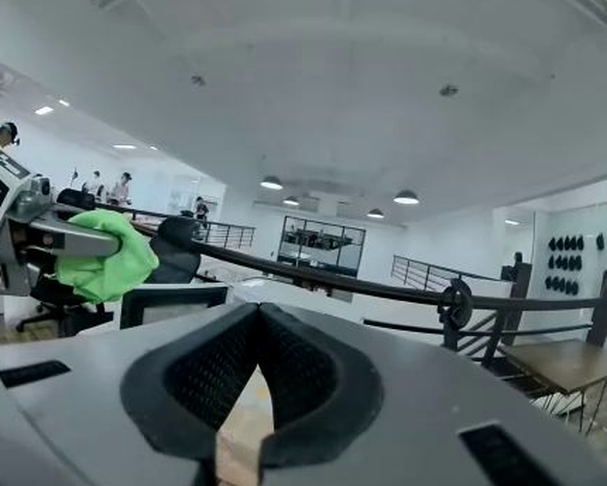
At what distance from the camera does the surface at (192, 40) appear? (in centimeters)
That's 170.7 cm.
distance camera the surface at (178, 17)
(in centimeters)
Somewhere near 133.9 cm.
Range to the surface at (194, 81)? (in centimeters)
About 229.8 cm from the camera.
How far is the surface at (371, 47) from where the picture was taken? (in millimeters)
Close to 2055 mm.
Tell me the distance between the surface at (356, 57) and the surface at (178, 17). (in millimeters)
approx 2384 mm
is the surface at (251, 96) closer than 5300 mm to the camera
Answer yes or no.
yes
